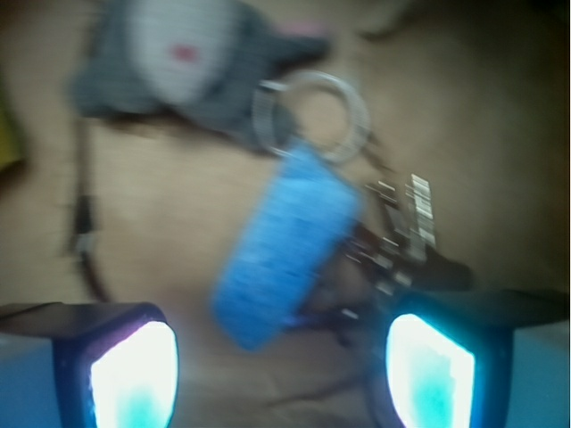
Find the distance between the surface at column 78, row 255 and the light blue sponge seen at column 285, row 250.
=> I get 84mm.
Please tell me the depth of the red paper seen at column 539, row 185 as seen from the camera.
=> I can't answer that: there isn't a red paper in the photo.
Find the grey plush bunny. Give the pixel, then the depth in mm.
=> column 179, row 53, 70mm
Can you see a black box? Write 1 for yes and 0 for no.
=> 0
